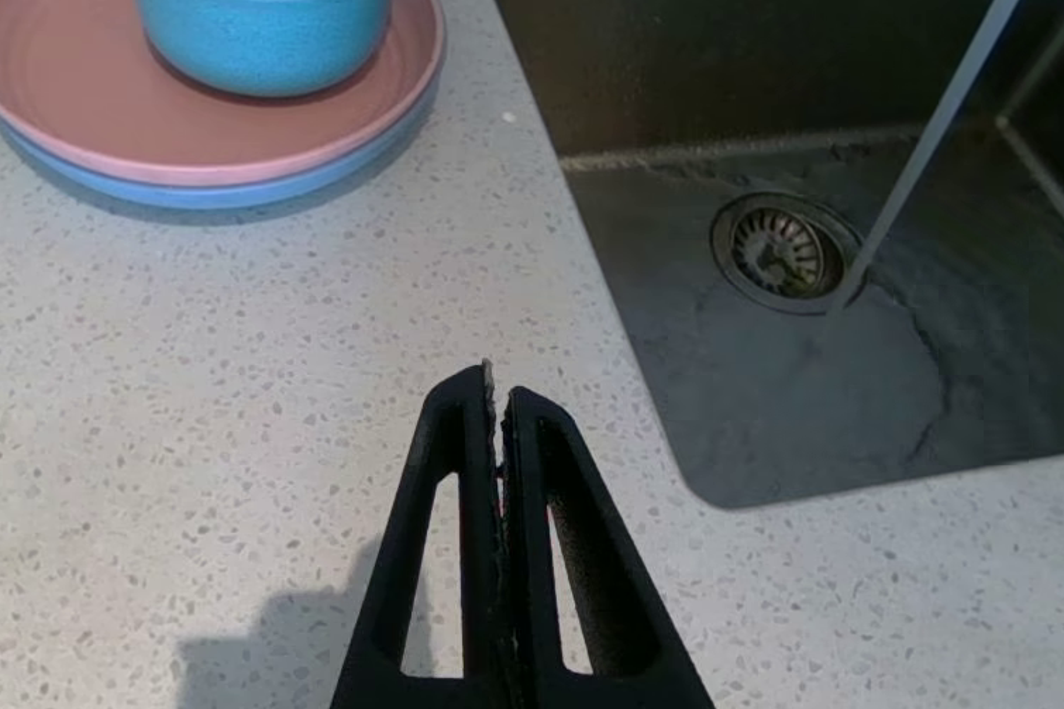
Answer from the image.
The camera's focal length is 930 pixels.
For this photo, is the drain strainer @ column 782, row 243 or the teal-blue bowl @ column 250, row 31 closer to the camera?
The teal-blue bowl

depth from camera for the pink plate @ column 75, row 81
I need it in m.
0.358 m

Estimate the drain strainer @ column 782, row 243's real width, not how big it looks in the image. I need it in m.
0.097 m

